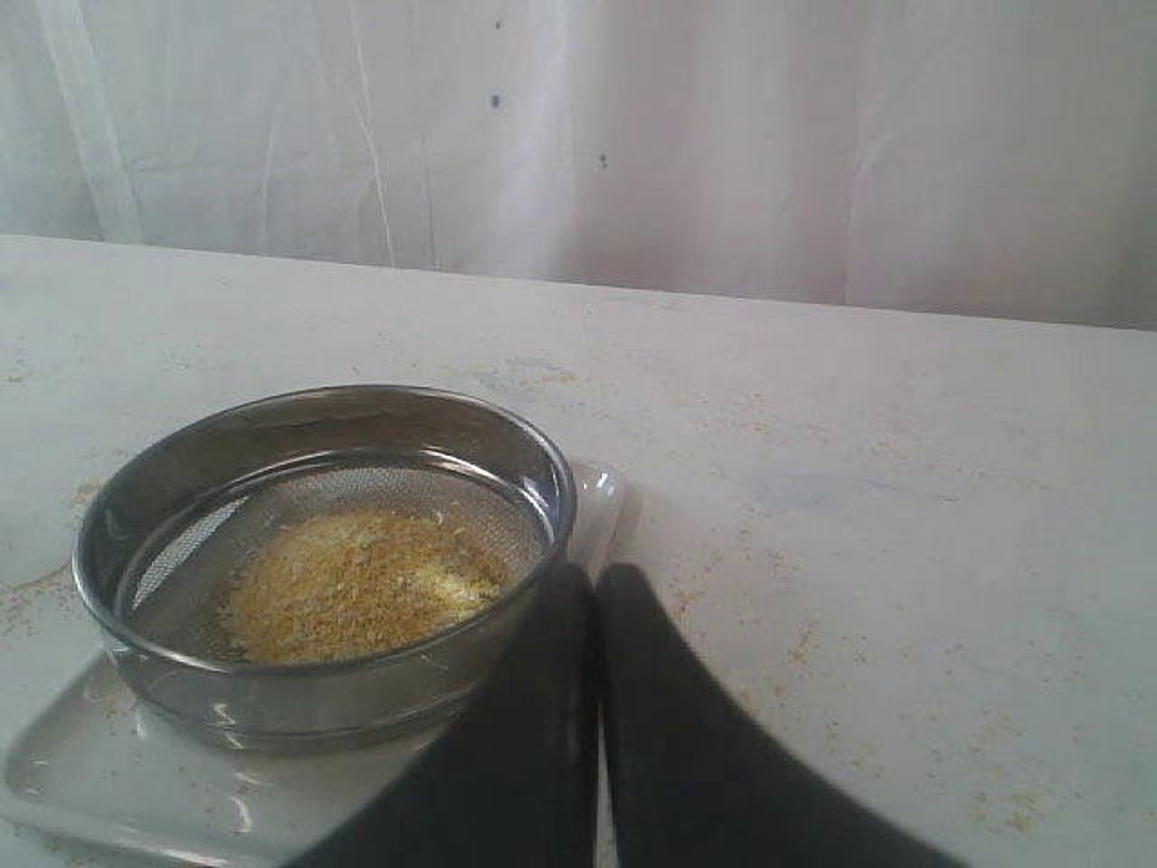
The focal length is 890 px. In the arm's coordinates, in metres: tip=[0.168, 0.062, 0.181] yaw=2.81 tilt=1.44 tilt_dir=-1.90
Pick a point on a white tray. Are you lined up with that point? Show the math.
White tray: pixel (98, 773)
Going straight down, the gripper lands: below the image
Error right in the image ≈ -0.173 m
Error up in the image ≈ 0.134 m
Image right, in the arm's axes = (cos(yaw), sin(yaw)) = (cos(2.81), sin(2.81)) = (-0.946, 0.326)
Image up, in the arm's axes = (-sin(yaw), cos(yaw)) = (-0.326, -0.946)
Move = error right · image right + error up · image up = -0.173 · (-0.946, 0.326) + 0.134 · (-0.326, -0.946) = (0.120, -0.183) m
Target = tip + move = (0.168, 0.062) + (0.120, -0.183) = (0.288, -0.121) m
Length of the move = √(0.120² + (-0.183)²) = 0.219 m
Lined up (within 0.02 m)? 0.219 ≥ 0.02, so no
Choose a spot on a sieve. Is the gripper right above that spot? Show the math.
Sieve: pixel (170, 532)
Going straight down, the gripper lands: below the image
Error right in the image ≈ -0.193 m
Error up in the image ≈ 0.258 m
Image right, in the arm's axes = (cos(yaw), sin(yaw)) = (cos(2.81), sin(2.81)) = (-0.946, 0.326)
Image up, in the arm's axes = (-sin(yaw), cos(yaw)) = (-0.326, -0.946)
Move = error right · image right + error up · image up = -0.193 · (-0.946, 0.326) + 0.258 · (-0.326, -0.946) = (0.098, -0.307) m
Target = tip + move = (0.168, 0.062) + (0.098, -0.307) = (0.266, -0.245) m
Length of the move = √(0.098² + (-0.307)²) = 0.322 m
Lined up (within 0.02 m)? 0.322 ≥ 0.02, so no
